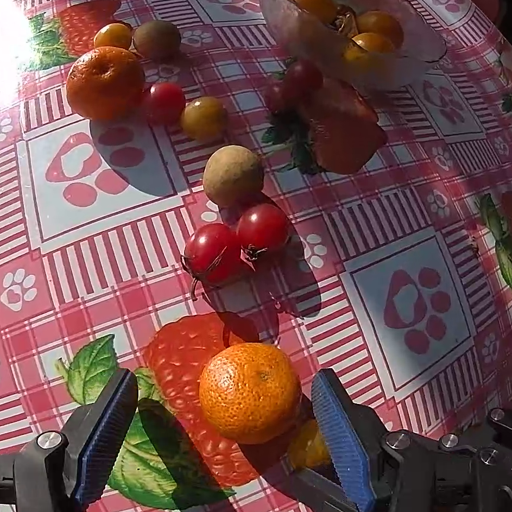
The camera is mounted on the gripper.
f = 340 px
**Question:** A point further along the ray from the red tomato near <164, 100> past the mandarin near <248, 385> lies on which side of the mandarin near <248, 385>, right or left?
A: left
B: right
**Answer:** B

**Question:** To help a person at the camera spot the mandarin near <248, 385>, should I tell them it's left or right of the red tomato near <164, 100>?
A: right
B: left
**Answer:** A

